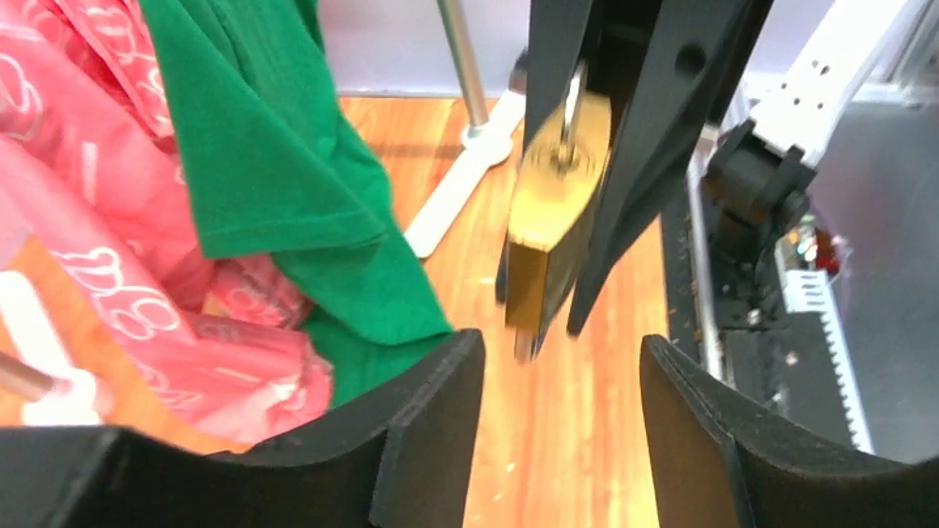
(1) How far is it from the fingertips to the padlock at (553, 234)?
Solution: 4.5 cm away.
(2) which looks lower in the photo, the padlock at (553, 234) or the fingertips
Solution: The fingertips are lower in the photo.
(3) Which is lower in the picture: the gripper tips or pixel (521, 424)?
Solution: In the picture, pixel (521, 424) appears lower than the gripper tips.
